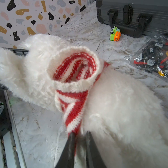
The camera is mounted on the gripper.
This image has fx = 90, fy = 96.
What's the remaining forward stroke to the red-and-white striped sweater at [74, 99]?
approximately 0.010 m
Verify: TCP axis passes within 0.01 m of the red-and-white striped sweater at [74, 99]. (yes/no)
no
